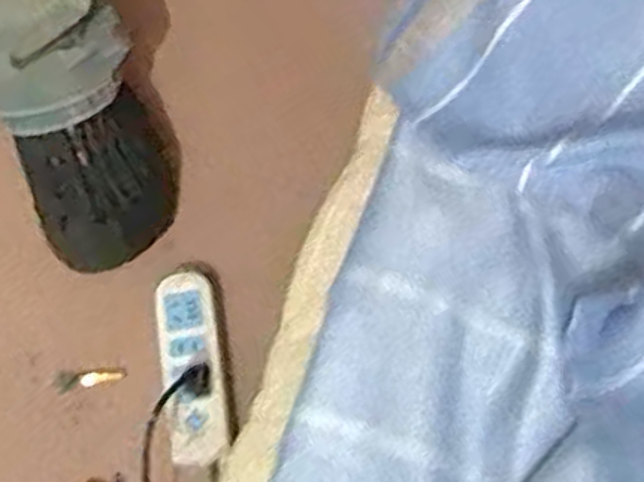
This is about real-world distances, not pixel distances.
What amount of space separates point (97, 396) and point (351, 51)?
511mm

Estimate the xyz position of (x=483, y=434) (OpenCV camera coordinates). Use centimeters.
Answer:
(6.5, 7.8, 35.3)

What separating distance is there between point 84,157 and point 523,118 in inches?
19.93

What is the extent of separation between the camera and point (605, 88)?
372 mm

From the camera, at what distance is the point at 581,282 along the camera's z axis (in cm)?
35.0

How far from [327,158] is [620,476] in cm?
78.4

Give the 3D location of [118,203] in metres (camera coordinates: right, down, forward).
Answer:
(-0.179, -0.033, 0.792)

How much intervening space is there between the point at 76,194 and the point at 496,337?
1.701 ft

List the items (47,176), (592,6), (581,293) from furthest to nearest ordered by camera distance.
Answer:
(47,176) > (592,6) > (581,293)

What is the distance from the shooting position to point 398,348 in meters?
0.35

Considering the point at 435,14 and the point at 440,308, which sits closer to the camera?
the point at 440,308

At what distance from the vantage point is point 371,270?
14.36 inches

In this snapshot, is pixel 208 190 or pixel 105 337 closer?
pixel 105 337

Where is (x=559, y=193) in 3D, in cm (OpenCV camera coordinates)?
(10.1, -2.0, 36.9)

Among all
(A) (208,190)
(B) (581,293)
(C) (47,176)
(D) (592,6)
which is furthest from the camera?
(A) (208,190)

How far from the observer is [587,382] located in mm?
339

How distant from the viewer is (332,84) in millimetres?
1076

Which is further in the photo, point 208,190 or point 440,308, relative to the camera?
point 208,190

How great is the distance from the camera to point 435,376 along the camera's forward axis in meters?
0.35

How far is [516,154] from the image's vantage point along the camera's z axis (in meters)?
0.37

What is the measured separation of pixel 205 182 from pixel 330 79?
198mm

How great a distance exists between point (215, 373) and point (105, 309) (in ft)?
0.40

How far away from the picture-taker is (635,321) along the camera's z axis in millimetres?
334
